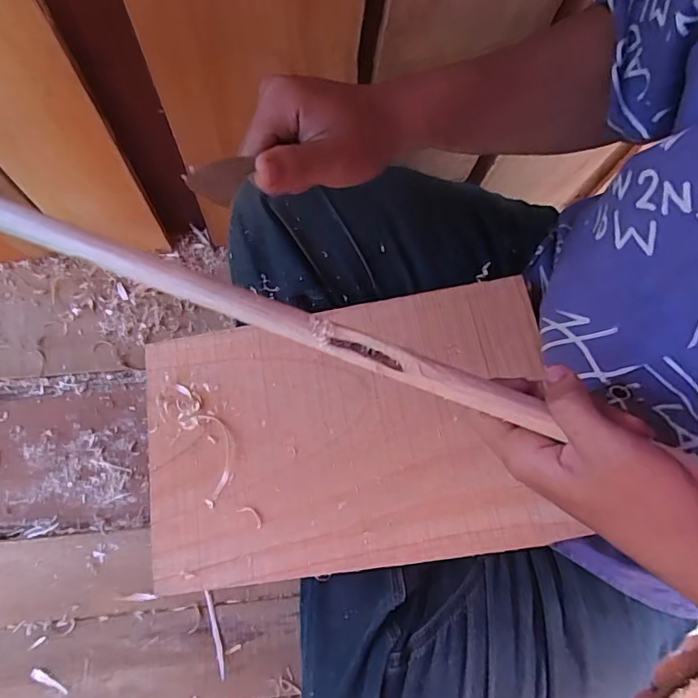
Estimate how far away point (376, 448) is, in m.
0.383
